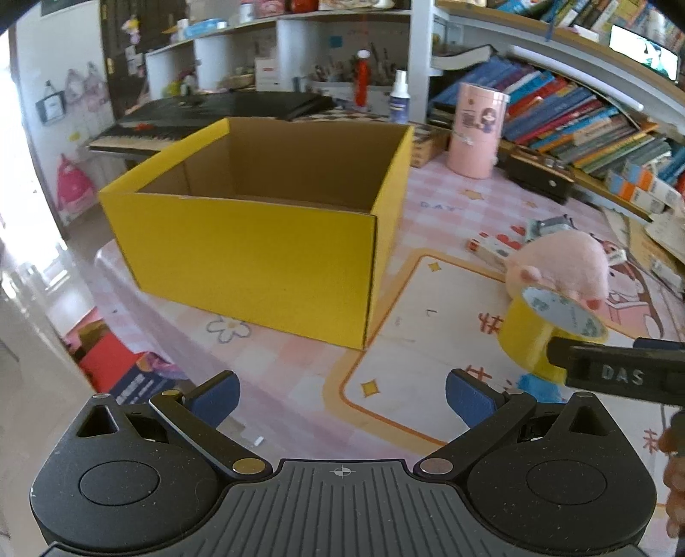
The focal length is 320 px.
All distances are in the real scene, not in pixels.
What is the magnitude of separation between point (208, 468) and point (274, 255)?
6.22 inches

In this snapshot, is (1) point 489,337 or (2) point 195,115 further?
(2) point 195,115

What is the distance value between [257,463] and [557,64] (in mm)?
741

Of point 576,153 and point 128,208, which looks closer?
point 128,208

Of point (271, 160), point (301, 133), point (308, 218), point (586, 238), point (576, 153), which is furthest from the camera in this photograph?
point (576, 153)

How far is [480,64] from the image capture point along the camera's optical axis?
0.516 m

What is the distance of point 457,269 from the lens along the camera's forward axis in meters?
0.325

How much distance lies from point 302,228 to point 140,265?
18.8 cm

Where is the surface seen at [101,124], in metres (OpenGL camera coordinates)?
(-1.841, 1.295, -1.635)

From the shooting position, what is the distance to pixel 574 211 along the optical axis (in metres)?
0.458

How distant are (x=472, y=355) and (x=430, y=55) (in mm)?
597

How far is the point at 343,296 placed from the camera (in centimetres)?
21.1

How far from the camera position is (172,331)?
274 mm

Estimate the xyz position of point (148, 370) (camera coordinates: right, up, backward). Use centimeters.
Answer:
(-63.5, -24.5, -87.9)

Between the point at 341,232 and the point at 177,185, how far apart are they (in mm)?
238

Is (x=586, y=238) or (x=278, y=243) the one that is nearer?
(x=278, y=243)

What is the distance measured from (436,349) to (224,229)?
7.29 inches

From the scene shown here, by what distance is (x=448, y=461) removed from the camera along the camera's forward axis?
0.061m

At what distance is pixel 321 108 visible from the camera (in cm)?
68.0

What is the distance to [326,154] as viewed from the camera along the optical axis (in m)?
0.355

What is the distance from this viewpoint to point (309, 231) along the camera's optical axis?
18.0 centimetres

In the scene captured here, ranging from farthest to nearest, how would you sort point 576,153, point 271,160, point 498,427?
1. point 576,153
2. point 271,160
3. point 498,427

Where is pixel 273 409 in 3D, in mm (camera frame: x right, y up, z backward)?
(-55, -89, -234)
